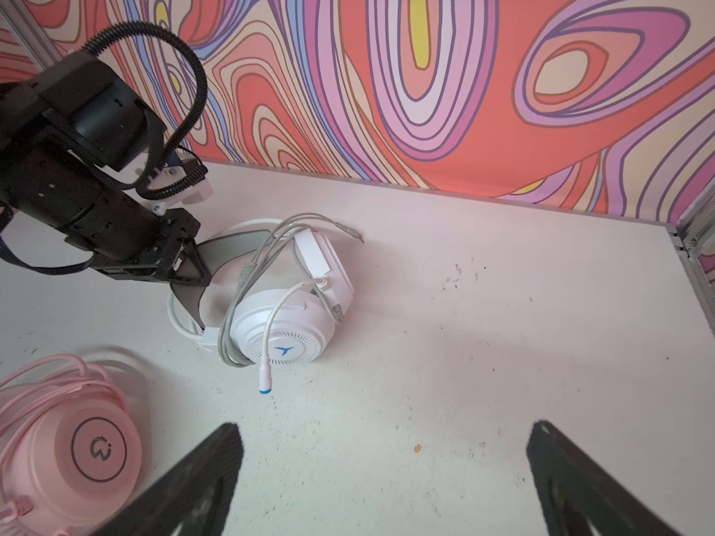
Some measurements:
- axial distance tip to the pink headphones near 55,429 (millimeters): 94
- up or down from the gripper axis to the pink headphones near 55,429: down
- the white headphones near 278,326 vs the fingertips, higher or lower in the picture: higher
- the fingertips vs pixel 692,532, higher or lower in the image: higher
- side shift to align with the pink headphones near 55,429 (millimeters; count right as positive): -252
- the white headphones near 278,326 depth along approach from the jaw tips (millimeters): 160
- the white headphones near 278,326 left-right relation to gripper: left
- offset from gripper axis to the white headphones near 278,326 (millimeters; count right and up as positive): -93, -81
